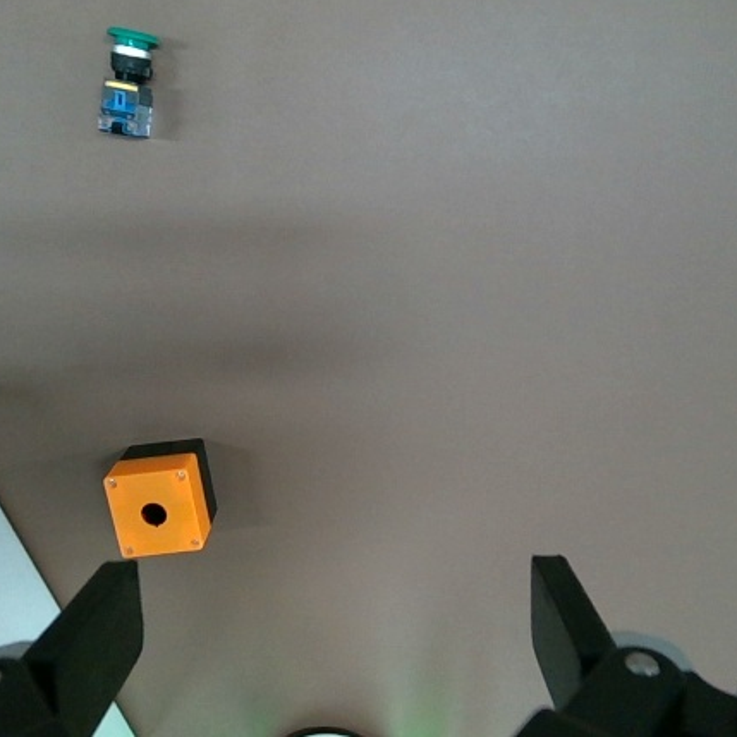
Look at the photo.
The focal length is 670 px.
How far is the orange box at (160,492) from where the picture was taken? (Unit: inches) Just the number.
22.2

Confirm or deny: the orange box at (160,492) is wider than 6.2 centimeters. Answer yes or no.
yes

